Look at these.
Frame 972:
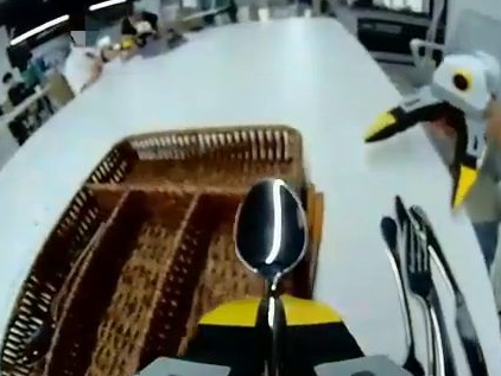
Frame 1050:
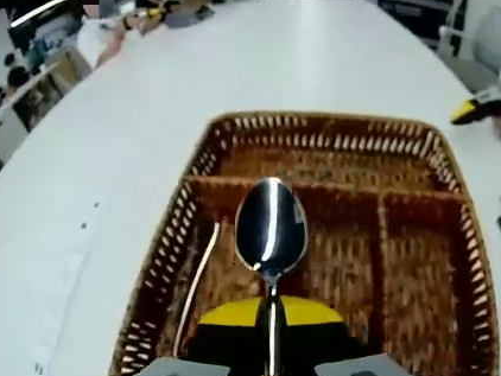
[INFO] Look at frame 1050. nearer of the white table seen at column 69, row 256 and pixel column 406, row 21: the white table seen at column 69, row 256
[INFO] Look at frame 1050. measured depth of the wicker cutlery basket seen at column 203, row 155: 0.252 m
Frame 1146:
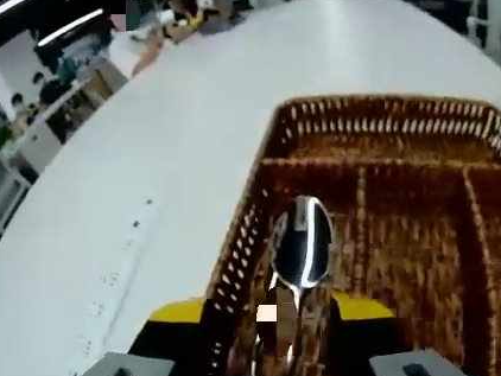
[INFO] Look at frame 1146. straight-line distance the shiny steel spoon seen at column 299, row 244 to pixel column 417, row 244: 0.093 m
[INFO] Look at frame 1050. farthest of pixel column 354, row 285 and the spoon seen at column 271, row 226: pixel column 354, row 285
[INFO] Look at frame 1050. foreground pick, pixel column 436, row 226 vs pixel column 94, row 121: pixel column 436, row 226
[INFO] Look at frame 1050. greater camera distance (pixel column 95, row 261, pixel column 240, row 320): pixel column 95, row 261
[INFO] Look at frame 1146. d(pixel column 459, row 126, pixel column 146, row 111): 0.583 m
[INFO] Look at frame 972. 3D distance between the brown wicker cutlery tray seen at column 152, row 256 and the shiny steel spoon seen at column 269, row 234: 0.149 m
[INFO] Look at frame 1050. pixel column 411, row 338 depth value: 0.136 m
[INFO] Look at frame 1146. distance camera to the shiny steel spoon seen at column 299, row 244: 0.165 m
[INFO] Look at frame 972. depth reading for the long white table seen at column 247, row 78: 0.549 m
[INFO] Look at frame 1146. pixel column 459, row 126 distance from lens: 0.201 m
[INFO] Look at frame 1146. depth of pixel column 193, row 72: 0.626 m
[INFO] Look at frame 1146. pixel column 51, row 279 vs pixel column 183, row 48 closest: pixel column 51, row 279
